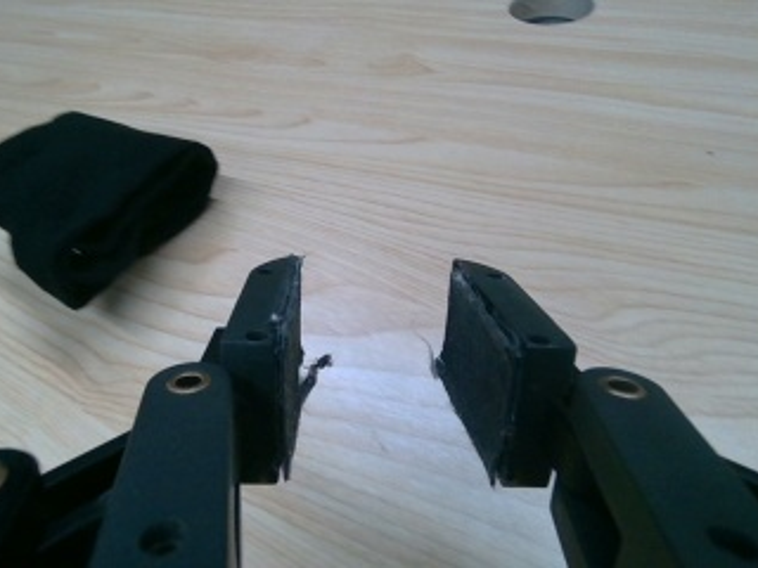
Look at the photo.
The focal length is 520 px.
(1) Would a ruler show the dark fabric seen at x=91, y=185 as wider than 9.2 cm?
A: No
B: Yes
Solution: A: No
